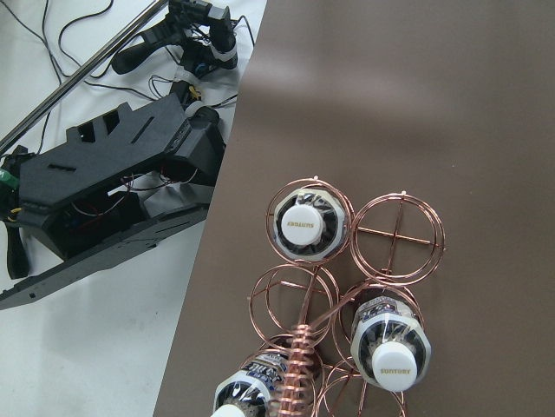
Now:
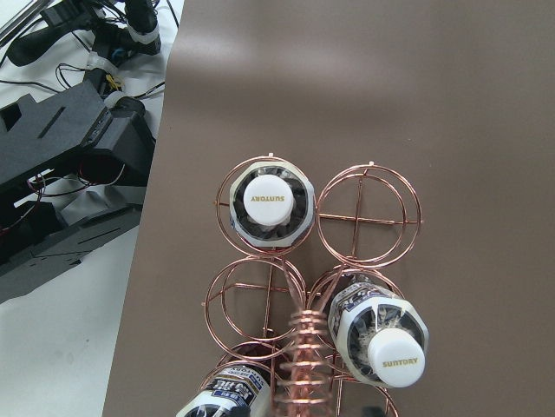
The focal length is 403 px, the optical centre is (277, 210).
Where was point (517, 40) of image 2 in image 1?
out of view
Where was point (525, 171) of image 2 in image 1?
out of view
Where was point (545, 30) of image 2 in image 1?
out of view
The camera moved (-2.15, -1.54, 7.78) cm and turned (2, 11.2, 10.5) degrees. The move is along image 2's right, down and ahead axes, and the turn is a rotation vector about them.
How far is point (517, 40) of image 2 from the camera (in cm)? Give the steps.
In image 1: out of view, so can't triangulate
Estimated depth ~ 43.9 cm
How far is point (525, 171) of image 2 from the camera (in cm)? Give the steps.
In image 1: out of view, so can't triangulate
Estimated depth ~ 43.3 cm
